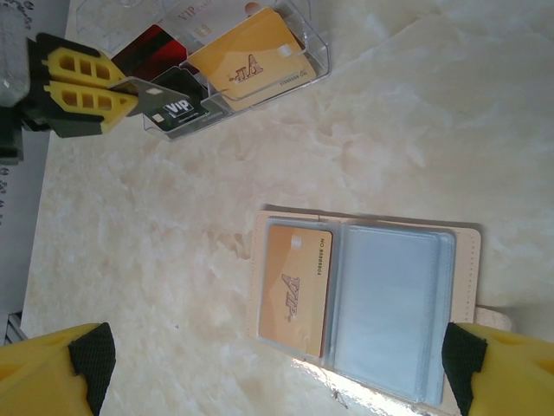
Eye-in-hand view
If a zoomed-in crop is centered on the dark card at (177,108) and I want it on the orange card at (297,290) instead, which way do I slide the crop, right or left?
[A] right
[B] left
A
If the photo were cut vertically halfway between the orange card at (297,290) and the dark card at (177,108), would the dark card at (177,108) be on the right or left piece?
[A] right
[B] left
B
